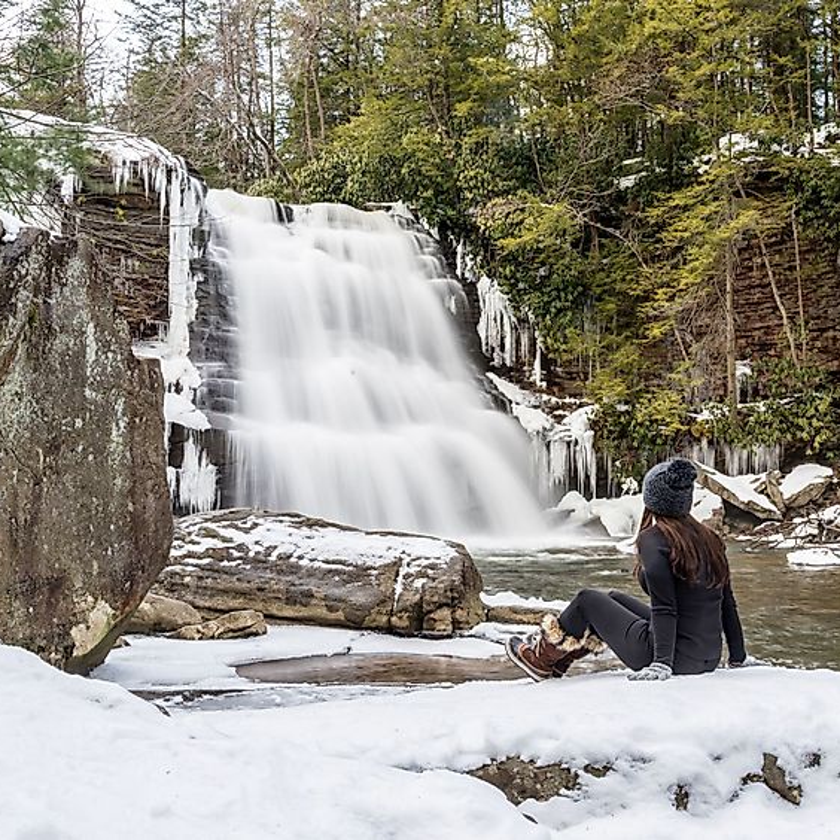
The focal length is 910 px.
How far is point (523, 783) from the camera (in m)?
2.693
